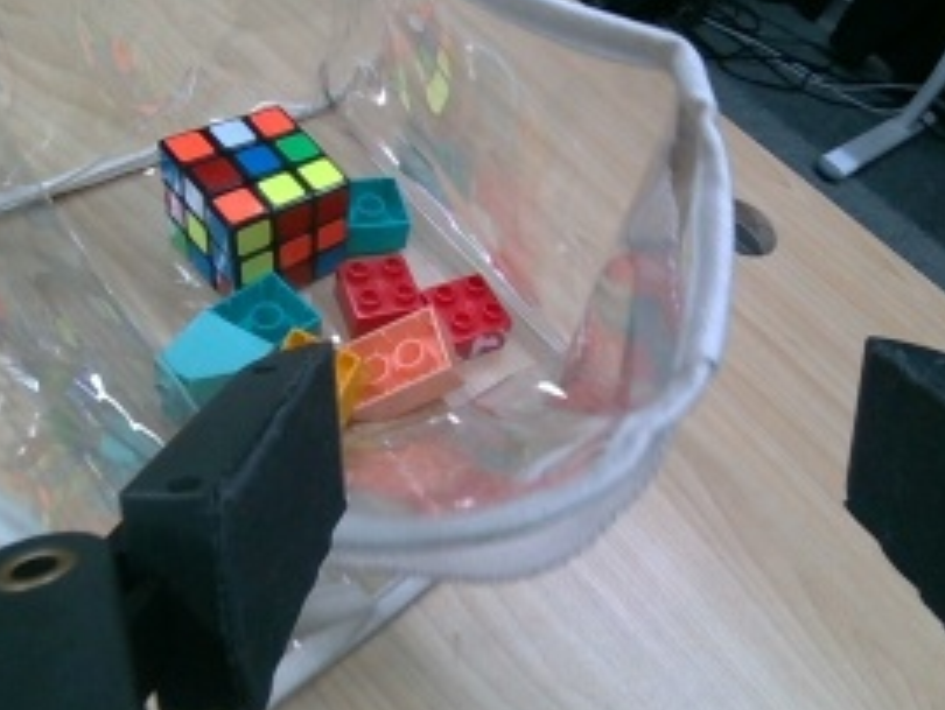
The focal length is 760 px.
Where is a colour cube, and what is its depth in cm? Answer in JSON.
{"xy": [257, 183], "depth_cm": 30.3}
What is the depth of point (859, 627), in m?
0.324
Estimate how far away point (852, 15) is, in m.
1.996
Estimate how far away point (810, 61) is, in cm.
201.4
